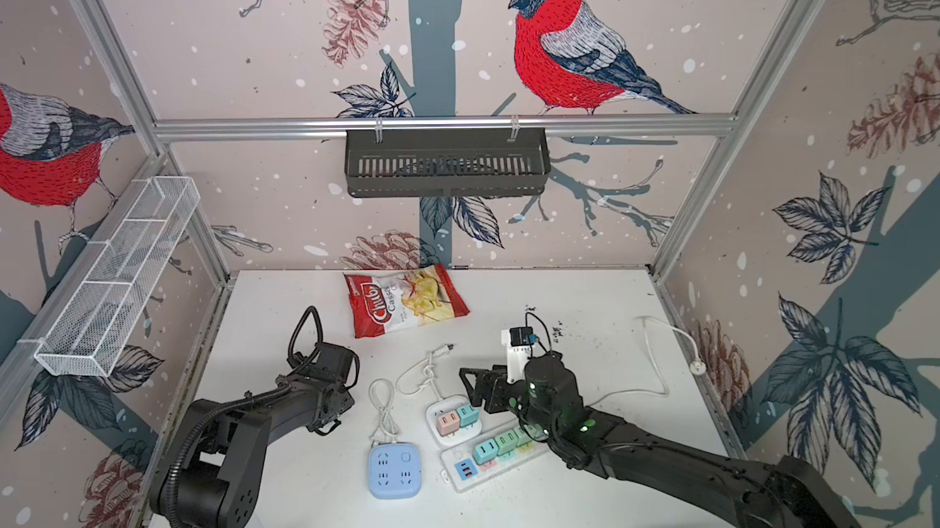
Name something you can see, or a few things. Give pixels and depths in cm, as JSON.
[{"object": "green charger plug", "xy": [504, 443], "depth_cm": 84.9}, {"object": "pink charger plug", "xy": [447, 425], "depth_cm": 87.5}, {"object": "white wire shelf", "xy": [157, 213], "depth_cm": 92.4}, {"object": "red chips bag", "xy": [380, 303], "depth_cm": 109.8}, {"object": "white coiled cable", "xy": [382, 392], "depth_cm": 100.1}, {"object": "white square power socket", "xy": [462, 436], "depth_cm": 90.3}]
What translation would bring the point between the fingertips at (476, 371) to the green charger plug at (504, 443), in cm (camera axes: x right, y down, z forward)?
5.2, 13.4, 0.3
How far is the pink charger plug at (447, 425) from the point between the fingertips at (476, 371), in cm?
12.2
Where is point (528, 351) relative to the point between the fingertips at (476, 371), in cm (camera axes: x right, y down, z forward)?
7.0, -4.7, -10.8
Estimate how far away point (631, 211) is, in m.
1.138
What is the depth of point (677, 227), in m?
1.142
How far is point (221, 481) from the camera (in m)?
0.473
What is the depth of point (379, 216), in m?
1.152
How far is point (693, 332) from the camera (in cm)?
112.9
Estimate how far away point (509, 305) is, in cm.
116.0
